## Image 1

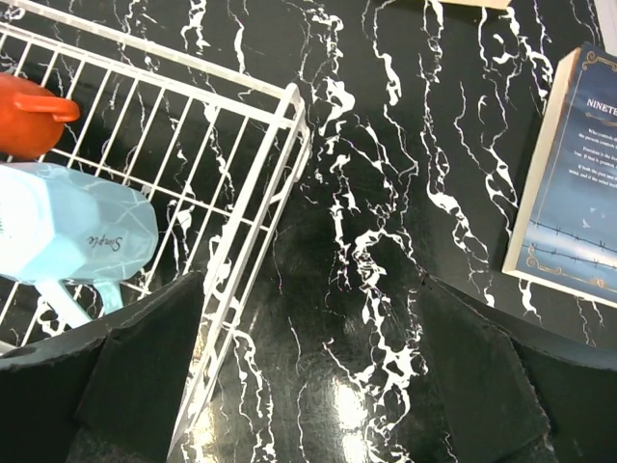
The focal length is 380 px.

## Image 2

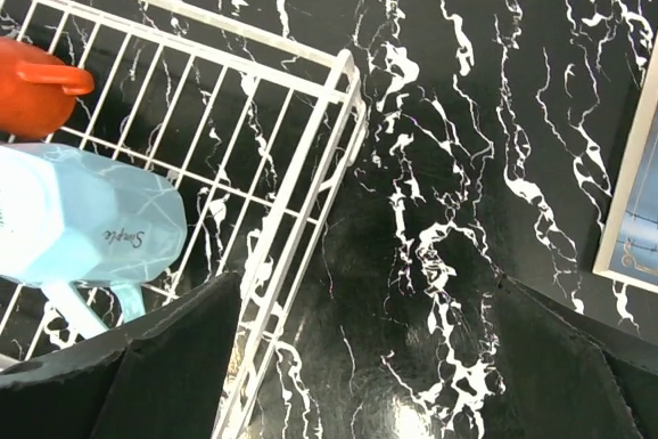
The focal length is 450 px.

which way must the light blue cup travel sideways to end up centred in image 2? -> right
